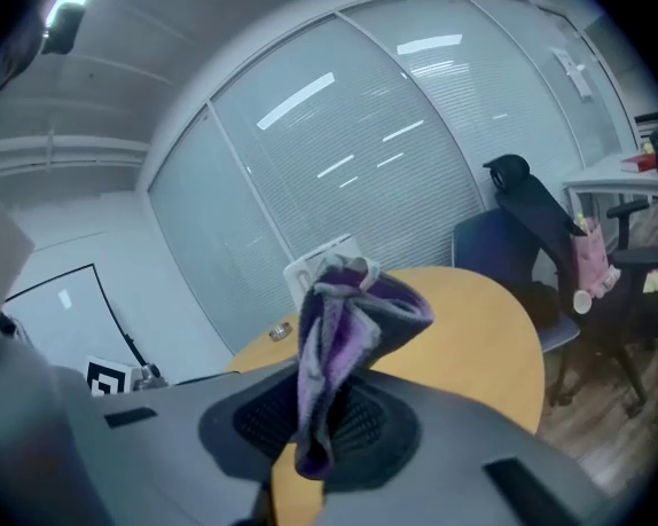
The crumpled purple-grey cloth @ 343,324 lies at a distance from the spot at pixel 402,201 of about 915 millimetres.
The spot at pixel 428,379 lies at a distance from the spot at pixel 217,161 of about 1505 millimetres.
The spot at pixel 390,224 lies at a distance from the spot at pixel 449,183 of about 381 millimetres.
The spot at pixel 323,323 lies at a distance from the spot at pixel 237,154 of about 1281 millimetres.
